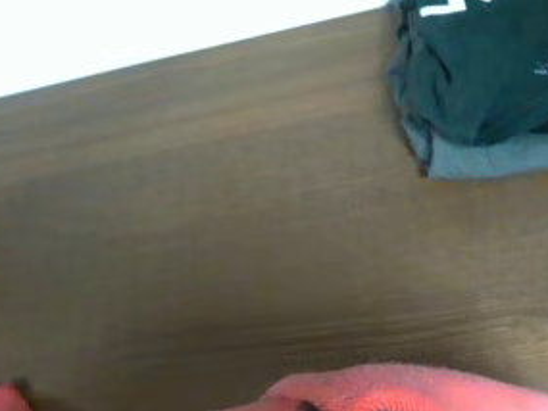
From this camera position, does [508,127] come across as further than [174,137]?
No

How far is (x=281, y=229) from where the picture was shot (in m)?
0.646

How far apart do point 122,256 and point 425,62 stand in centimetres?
37.6

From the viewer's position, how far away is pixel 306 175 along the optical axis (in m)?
0.669

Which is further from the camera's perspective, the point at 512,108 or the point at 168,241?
the point at 168,241

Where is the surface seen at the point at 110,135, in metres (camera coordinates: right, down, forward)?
(-0.195, -0.085, 0.778)

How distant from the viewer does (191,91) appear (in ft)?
2.551

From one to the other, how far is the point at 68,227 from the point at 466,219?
438 mm

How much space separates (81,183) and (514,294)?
49.8 cm

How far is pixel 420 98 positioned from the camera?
0.593m

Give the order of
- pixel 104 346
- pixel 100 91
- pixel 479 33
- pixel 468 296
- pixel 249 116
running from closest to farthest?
pixel 468 296 → pixel 479 33 → pixel 104 346 → pixel 249 116 → pixel 100 91

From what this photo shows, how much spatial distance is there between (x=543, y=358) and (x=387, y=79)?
13.68 inches

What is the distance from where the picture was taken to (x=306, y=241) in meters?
0.631

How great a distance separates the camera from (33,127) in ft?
2.701

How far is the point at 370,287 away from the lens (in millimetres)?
587

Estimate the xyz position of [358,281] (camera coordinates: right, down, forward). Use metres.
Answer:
(0.082, 0.073, 0.594)

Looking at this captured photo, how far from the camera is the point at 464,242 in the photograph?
580 millimetres

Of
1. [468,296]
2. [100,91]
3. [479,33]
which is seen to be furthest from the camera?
[100,91]

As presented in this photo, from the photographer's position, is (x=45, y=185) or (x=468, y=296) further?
(x=45, y=185)

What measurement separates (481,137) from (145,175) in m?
0.379

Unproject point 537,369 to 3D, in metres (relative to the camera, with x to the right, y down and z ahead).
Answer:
(0.223, 0.139, 0.507)

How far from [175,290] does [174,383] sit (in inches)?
3.68

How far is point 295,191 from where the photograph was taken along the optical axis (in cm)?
66.3
